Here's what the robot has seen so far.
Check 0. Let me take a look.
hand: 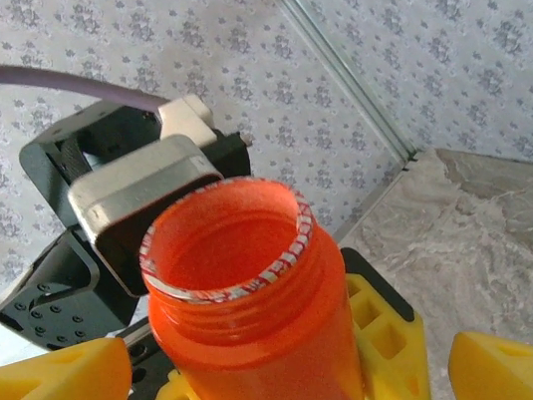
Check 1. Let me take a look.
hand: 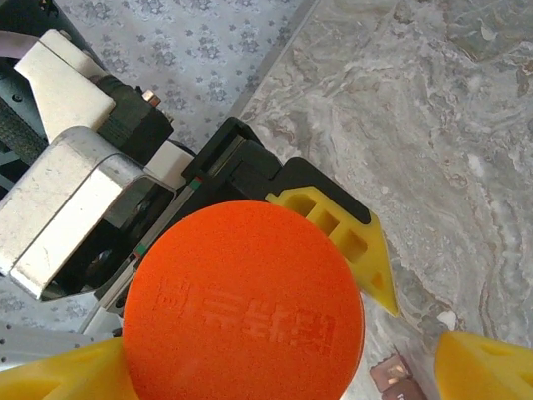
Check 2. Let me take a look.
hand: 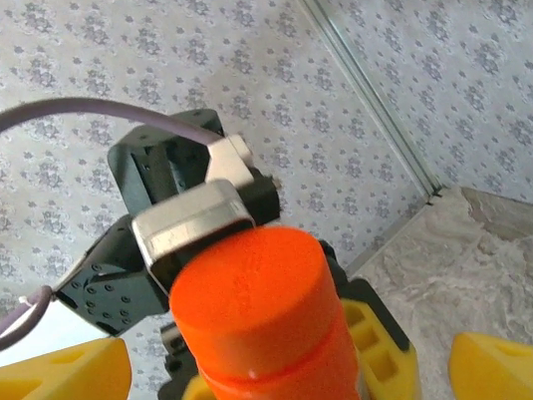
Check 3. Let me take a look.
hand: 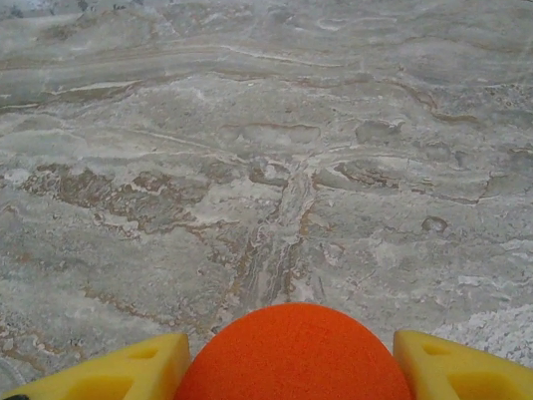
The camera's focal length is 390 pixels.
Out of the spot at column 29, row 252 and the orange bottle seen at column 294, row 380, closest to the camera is the orange bottle seen at column 294, row 380.
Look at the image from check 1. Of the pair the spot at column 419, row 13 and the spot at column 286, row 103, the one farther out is the spot at column 286, row 103.
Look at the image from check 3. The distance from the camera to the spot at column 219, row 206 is 23.9 cm.
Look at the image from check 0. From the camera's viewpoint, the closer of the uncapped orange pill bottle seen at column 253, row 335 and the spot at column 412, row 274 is the uncapped orange pill bottle seen at column 253, row 335.
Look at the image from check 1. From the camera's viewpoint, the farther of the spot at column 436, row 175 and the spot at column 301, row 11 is the spot at column 301, row 11.
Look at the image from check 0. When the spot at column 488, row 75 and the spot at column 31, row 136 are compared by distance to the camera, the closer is the spot at column 488, row 75.
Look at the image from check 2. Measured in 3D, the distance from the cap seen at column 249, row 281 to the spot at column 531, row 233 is 67.0 cm.
